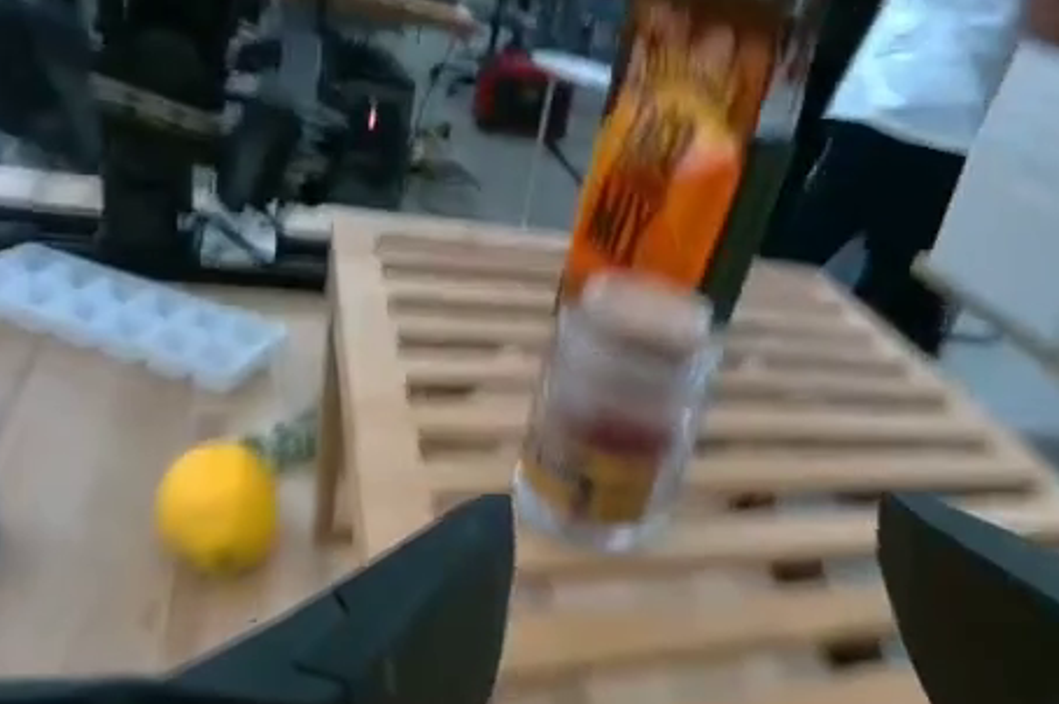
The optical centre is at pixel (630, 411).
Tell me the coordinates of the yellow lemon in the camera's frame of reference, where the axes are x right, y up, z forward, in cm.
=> (-18.2, -3.9, 33.5)
